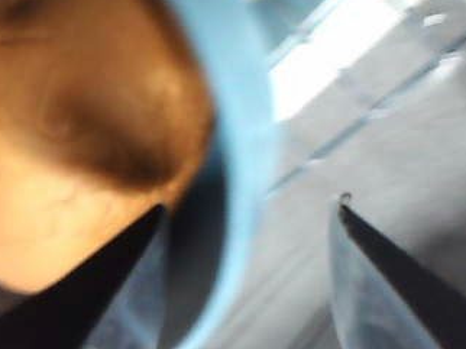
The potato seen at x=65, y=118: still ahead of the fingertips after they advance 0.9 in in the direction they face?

no

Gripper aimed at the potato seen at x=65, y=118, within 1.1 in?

no

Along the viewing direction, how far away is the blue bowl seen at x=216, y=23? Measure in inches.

5 in

